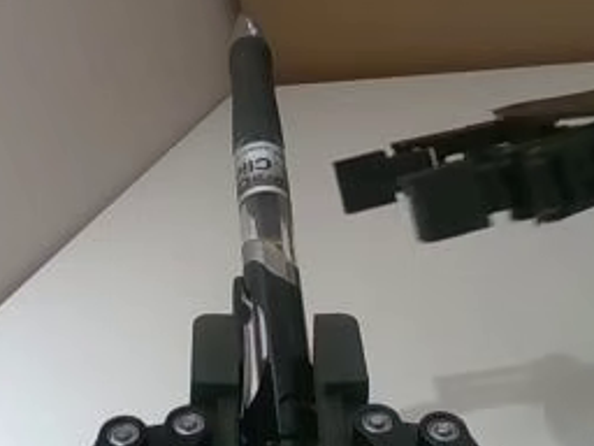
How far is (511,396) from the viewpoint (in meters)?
0.409

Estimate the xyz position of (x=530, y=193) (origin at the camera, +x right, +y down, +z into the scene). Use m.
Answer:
(0.058, -0.008, 0.231)

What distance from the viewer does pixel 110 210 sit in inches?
25.95

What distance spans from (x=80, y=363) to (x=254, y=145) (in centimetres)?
31.9

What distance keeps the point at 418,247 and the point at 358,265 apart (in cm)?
3.9

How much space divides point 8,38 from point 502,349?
36.5 centimetres

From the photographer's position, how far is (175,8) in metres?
0.761

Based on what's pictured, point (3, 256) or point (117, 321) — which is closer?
point (117, 321)

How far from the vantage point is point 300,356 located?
173mm

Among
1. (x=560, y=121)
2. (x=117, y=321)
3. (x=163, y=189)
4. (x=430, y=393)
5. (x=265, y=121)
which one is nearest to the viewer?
(x=265, y=121)

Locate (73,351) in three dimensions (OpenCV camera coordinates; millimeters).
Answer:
(-124, 71, 503)

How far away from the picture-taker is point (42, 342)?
20.39 inches

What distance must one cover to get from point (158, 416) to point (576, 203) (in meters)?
0.260

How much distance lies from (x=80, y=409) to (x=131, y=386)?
0.027 m

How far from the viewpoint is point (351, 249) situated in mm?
547

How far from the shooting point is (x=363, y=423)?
0.155m

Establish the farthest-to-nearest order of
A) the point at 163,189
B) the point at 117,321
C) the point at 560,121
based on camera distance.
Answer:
the point at 163,189 > the point at 117,321 > the point at 560,121

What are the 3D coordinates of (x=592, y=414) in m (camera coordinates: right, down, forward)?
(0.122, 0.078, 0.391)

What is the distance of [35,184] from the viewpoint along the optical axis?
609 mm

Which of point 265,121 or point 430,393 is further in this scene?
point 430,393

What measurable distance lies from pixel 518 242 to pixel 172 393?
0.693 ft

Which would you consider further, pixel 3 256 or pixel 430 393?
pixel 3 256

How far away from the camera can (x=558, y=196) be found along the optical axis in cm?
23.3
